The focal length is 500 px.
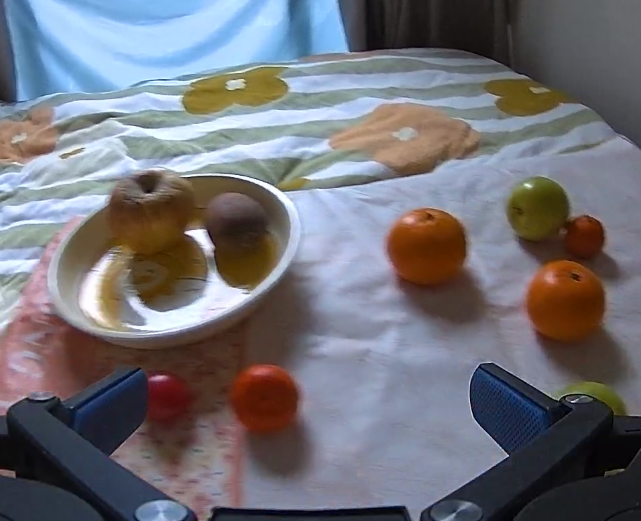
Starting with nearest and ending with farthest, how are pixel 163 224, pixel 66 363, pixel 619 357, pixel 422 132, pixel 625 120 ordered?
pixel 619 357
pixel 66 363
pixel 163 224
pixel 422 132
pixel 625 120

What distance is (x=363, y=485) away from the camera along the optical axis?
0.245m

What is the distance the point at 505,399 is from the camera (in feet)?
0.384

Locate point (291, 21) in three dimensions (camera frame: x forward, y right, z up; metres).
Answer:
(1.552, -0.095, 0.804)

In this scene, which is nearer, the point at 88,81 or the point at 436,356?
the point at 436,356

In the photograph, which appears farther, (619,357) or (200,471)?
(619,357)

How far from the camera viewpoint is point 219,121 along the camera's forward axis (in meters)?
1.050

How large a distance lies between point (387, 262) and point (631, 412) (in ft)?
0.691

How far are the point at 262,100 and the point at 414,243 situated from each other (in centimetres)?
86.4

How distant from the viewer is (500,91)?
1.105 metres

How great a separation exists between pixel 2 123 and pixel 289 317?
4.129ft

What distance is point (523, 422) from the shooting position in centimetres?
10.7

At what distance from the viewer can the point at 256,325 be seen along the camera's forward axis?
33.8cm

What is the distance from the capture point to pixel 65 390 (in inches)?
11.78

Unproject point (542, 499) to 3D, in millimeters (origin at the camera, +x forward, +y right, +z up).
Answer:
(62, 32, -35)

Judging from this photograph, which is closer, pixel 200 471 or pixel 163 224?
pixel 200 471

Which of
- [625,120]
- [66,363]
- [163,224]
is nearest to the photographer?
[66,363]

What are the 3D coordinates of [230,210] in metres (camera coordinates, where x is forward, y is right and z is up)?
(0.380, -0.069, 0.038)

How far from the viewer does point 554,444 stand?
78mm

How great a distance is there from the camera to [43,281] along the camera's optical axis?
372mm

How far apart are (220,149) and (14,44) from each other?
3.503ft

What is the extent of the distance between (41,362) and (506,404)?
1.057 feet

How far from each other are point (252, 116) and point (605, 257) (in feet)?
2.773
